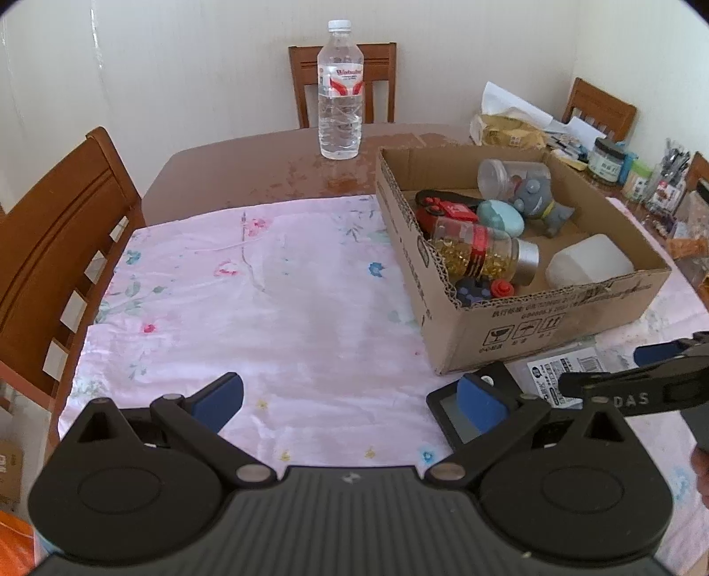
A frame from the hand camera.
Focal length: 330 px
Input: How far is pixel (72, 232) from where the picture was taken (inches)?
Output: 13 in.
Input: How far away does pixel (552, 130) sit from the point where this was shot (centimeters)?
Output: 97 cm.
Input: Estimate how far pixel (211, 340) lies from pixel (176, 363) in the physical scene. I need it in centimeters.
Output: 4 cm.
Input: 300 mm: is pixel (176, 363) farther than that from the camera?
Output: Nope.
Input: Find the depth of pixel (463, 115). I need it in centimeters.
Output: 120 cm.
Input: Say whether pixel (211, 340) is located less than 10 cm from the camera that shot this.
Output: Nope.
